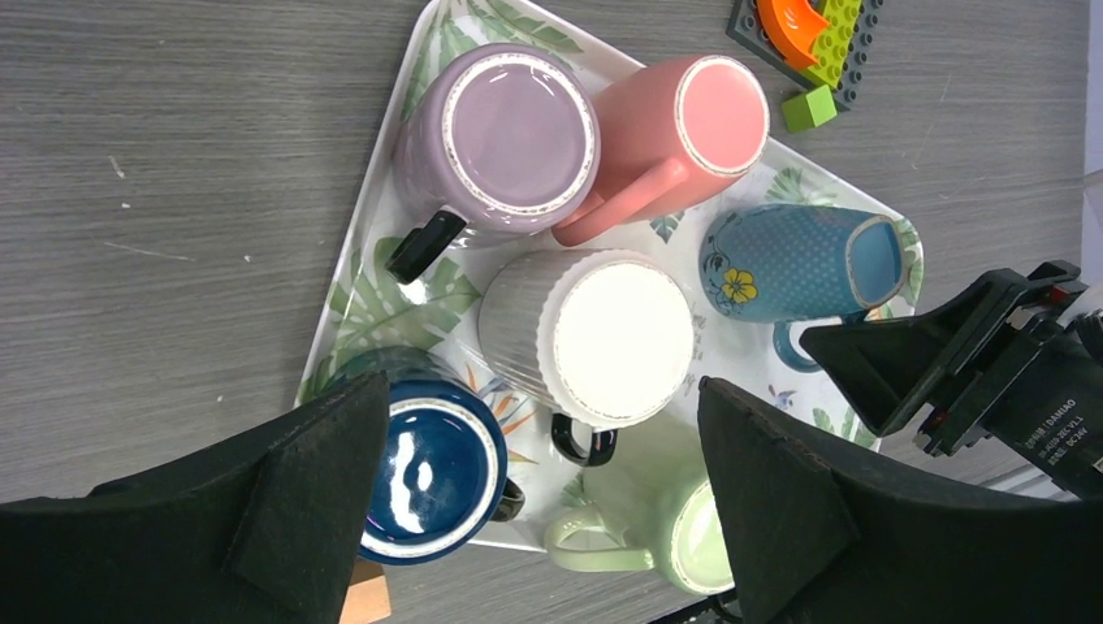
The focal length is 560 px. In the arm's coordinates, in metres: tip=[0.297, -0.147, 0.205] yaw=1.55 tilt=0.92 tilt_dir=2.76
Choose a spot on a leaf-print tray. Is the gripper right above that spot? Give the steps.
Leaf-print tray: at (380, 312)
Where the gripper would land: (408, 337)
Offset right in the picture ≈ -0.015 m
Offset up in the picture ≈ 0.014 m
Picture right, in the arm's axes = (cos(yaw), sin(yaw)) = (cos(1.55), sin(1.55)) = (0.021, 1.000)
Picture up, in the arm's axes = (-sin(yaw), cos(yaw)) = (-1.000, 0.021)
Move = offset right × picture right + offset up × picture up = -0.015 × (0.021, 1.000) + 0.014 × (-1.000, 0.021) = (-0.014, -0.015) m
Goal = tip + move = (0.297, -0.147) + (-0.014, -0.015) = (0.283, -0.162) m
Distance to move = √((-0.014)² + (-0.015)²) = 0.021 m
Lined up (within 0.02 m)? 0.021 ≥ 0.02, so no
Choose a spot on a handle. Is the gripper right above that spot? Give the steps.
Handle: at (667, 174)
Where the gripper would land: (408, 337)
Offset right in the picture ≈ 0.102 m
Offset up in the picture ≈ 0.080 m
Picture right, in the arm's axes = (cos(yaw), sin(yaw)) = (cos(1.55), sin(1.55)) = (0.021, 1.000)
Picture up, in the arm's axes = (-sin(yaw), cos(yaw)) = (-1.000, 0.021)
Move = offset right × picture right + offset up × picture up = 0.102 × (0.021, 1.000) + 0.080 × (-1.000, 0.021) = (-0.078, 0.104) m
Goal = tip + move = (0.297, -0.147) + (-0.078, 0.104) = (0.219, -0.043) m
Distance to move = √((-0.078)² + 0.104²) = 0.130 m
Lined up (within 0.02 m)? 0.130 ≥ 0.02, so no
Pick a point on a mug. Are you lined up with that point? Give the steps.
Mug: at (683, 116)
Where the gripper would land: (408, 337)
Offset right in the picture ≈ 0.103 m
Offset up in the picture ≈ 0.105 m
Picture right, in the arm's axes = (cos(yaw), sin(yaw)) = (cos(1.55), sin(1.55)) = (0.021, 1.000)
Picture up, in the arm's axes = (-sin(yaw), cos(yaw)) = (-1.000, 0.021)
Move = offset right × picture right + offset up × picture up = 0.103 × (0.021, 1.000) + 0.105 × (-1.000, 0.021) = (-0.103, 0.105) m
Goal = tip + move = (0.297, -0.147) + (-0.103, 0.105) = (0.194, -0.042) m
Distance to move = √((-0.103)² + 0.105²) = 0.147 m
Lined up (within 0.02 m)? 0.147 ≥ 0.02, so no
